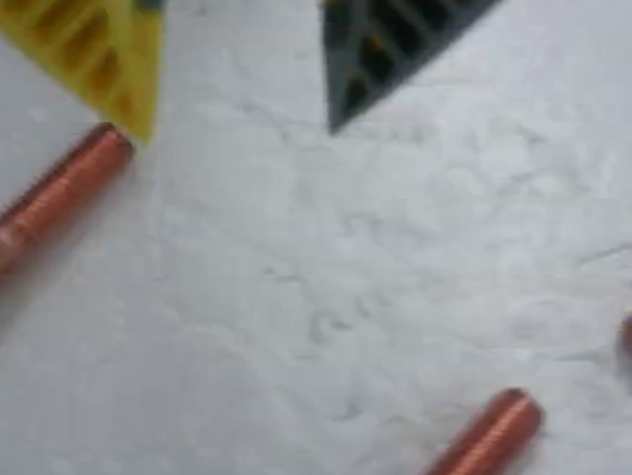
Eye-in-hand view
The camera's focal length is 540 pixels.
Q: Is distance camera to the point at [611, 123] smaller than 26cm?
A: yes
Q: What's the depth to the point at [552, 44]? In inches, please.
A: 6.7in
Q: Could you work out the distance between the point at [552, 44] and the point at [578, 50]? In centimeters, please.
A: 0.8cm
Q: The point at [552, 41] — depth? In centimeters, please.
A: 16.9cm
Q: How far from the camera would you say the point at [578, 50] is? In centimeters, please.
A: 16.9cm
